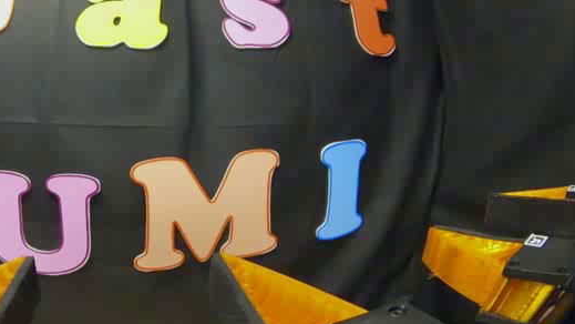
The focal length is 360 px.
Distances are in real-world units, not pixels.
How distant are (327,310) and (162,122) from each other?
68.4 cm

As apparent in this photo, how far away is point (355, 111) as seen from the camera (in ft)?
3.030

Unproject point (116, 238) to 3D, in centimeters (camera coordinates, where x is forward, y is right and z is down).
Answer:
(69.2, -34.8, 19.9)

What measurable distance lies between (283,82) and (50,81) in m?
0.543

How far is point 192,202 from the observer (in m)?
0.747

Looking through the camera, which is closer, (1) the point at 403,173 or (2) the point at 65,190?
(2) the point at 65,190

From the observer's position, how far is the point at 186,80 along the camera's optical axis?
73.7 cm

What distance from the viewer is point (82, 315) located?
0.678 metres

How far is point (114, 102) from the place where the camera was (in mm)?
675

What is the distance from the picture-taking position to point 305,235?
89.1 centimetres

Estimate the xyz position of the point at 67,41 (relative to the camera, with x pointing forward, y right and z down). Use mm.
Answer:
(624, -473, -300)

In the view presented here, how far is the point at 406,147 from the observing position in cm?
100.6

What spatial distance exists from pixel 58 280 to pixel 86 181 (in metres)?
0.282

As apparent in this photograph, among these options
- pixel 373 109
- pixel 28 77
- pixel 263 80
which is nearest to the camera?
pixel 28 77

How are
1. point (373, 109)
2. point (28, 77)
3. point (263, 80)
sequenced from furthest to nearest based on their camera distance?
point (373, 109) → point (263, 80) → point (28, 77)

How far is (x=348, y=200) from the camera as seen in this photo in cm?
93.0

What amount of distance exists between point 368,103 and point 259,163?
36.0 cm

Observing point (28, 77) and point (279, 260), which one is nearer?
point (28, 77)

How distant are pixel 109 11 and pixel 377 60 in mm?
728

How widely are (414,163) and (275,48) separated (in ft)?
1.840

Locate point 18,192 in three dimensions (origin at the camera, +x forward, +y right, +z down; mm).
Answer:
(596, -554, 101)

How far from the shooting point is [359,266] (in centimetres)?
98.9
